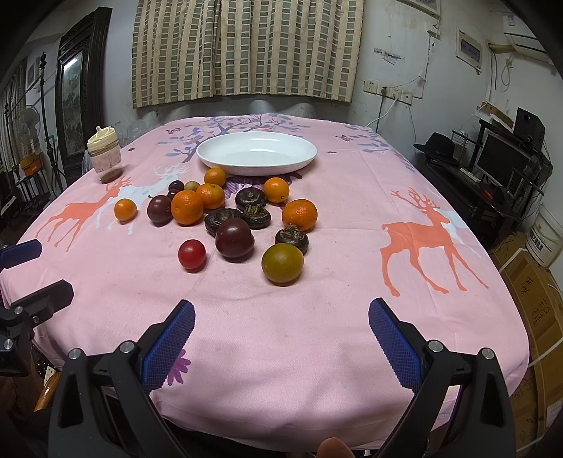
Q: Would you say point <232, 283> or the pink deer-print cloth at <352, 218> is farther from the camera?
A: pink deer-print cloth at <352, 218>
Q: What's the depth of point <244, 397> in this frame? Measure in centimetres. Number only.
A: 11.4
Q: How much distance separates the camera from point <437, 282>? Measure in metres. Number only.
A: 0.208
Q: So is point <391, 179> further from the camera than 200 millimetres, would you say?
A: yep
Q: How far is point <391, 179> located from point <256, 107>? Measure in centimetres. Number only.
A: 108.4
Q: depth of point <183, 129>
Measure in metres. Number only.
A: 0.656
